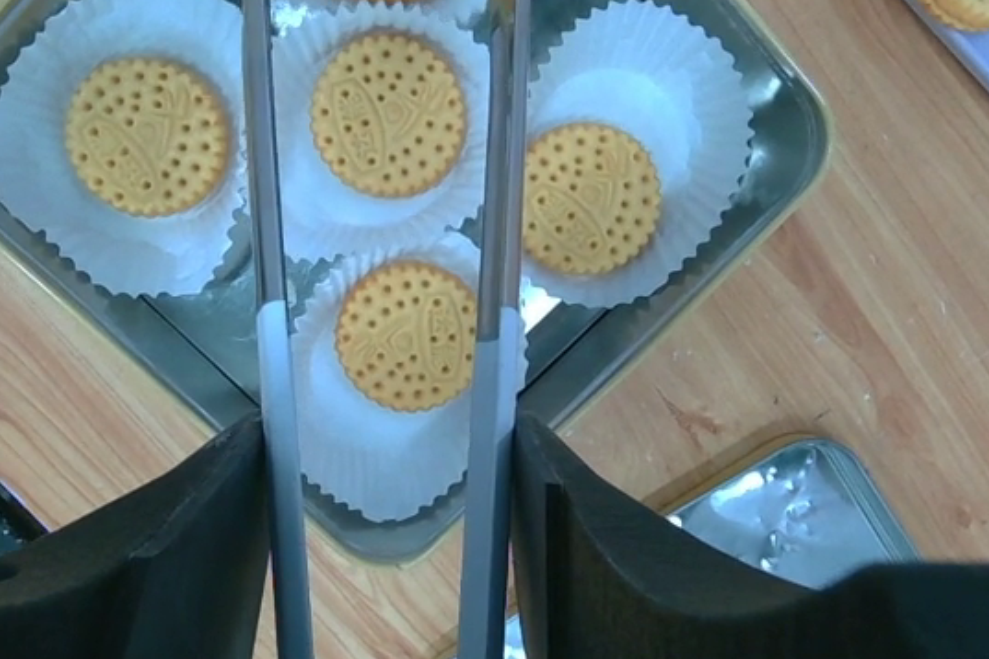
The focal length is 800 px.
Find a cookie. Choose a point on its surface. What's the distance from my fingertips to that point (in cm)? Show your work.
Where the fingertips would meet: at (391, 429), depth ≈ 14.9 cm
Cookie: at (146, 113), depth ≈ 23.4 cm
Forward = object depth - fingertip depth = 23.4 - 14.9 = 8.5 cm
Right of the fingertips ≈ -7.6 cm
Down from the fingertips ≈ -8.2 cm
Distance = √(forward² + right² + down²) = √(8.5² + (-7.6)² + (-8.2)²) = 14.0 cm
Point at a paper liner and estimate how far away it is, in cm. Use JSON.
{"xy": [146, 15], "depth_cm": 23.0}
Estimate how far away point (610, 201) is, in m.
0.25
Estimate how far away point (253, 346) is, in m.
0.27
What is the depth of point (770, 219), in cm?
22.6
